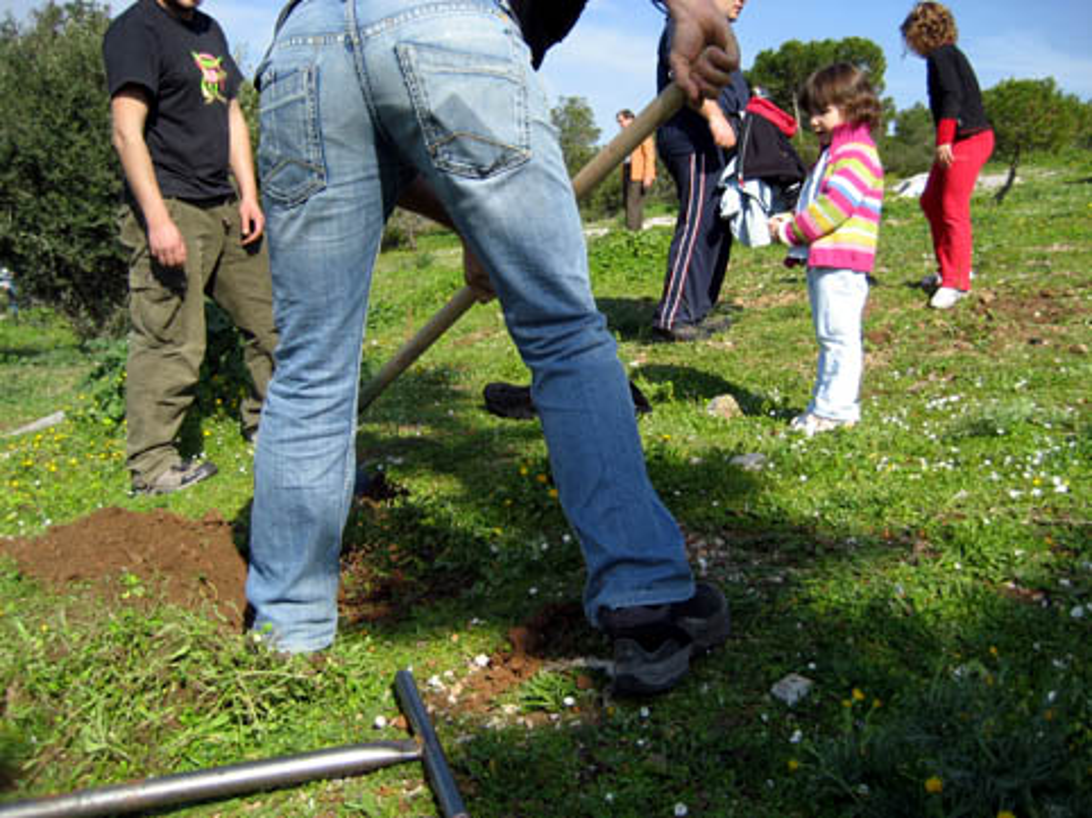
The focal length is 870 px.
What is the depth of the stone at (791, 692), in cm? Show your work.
Edges: (776, 700), (806, 677)
True size ≈ 9.4 cm
Size in the image = √((806 − 776)² + (700 − 677)²) = 38 px
Depth = focal length × true size / size in the image = 870 × 9.4 / 38 = 215.2 cm
